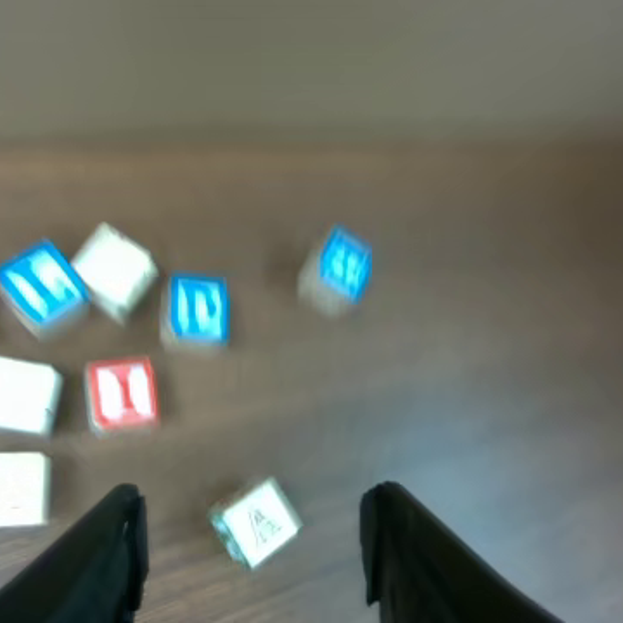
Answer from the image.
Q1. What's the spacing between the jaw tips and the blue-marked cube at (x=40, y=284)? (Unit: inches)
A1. 8 inches.

